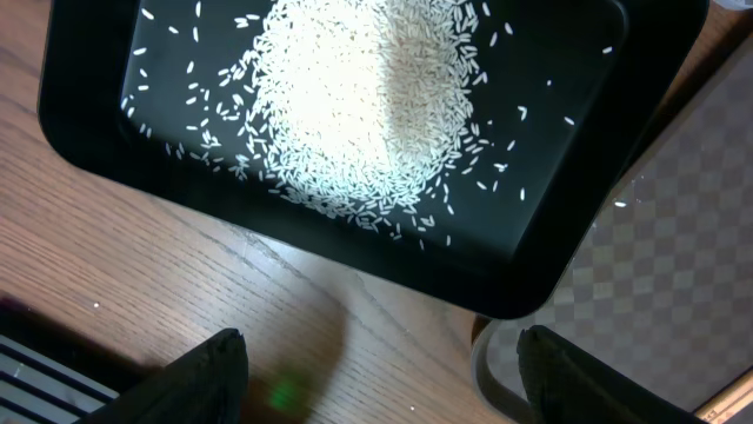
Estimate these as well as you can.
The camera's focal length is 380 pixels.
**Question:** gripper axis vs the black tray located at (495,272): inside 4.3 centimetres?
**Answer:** no

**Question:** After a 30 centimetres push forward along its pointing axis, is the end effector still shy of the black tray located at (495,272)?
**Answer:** no

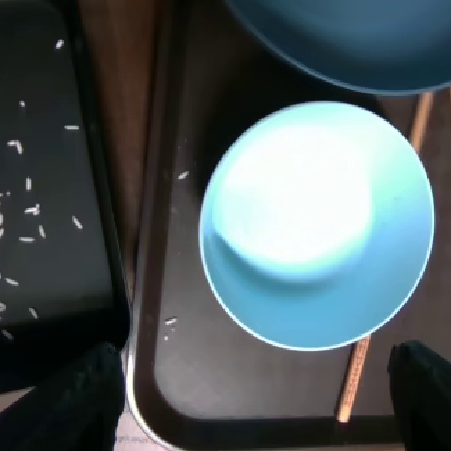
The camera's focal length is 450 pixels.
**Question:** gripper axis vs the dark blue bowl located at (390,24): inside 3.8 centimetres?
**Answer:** no

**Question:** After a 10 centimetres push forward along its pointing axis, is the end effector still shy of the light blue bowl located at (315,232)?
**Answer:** yes

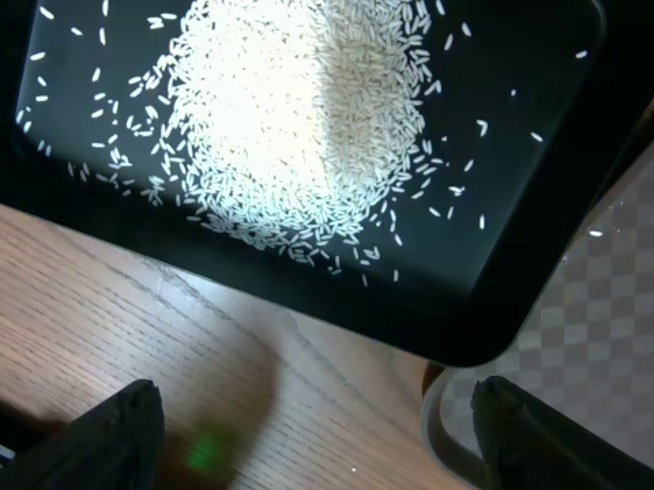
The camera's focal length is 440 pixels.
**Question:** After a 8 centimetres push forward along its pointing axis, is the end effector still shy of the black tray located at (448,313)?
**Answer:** yes

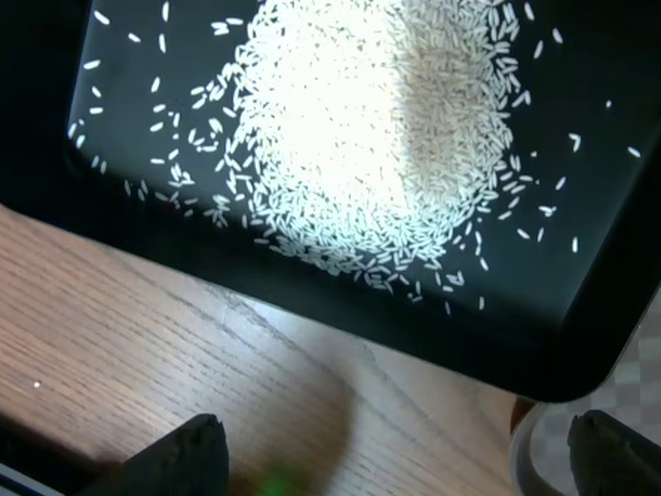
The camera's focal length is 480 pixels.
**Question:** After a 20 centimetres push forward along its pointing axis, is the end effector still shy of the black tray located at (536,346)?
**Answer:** no

